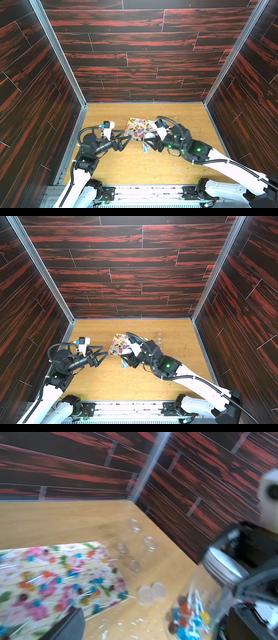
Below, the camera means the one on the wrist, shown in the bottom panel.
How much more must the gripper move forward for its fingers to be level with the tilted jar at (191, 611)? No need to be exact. 6 cm
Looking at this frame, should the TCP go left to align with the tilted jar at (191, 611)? no
